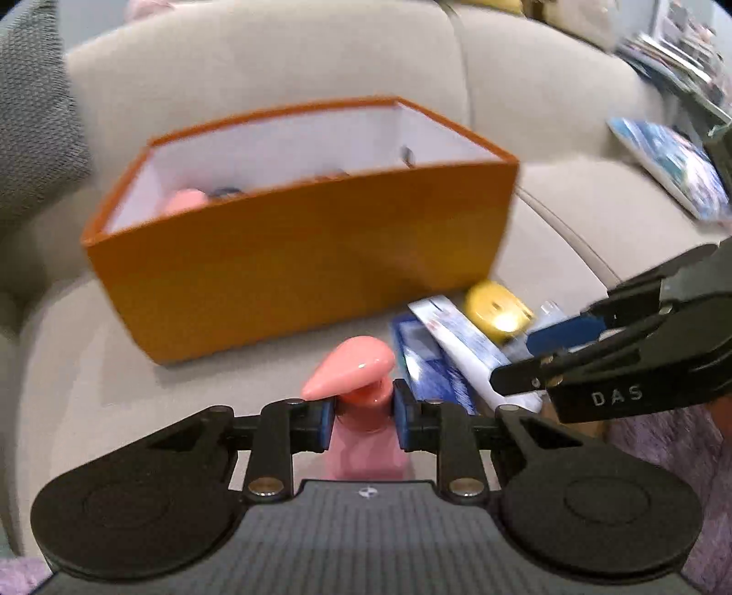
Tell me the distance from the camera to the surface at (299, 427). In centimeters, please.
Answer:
Roughly 9.8 cm from the viewpoint.
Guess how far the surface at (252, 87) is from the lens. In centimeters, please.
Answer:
About 31.7 cm.
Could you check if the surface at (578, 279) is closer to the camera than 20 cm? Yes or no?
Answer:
No.
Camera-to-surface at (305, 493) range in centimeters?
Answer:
Close to 6.0 cm.
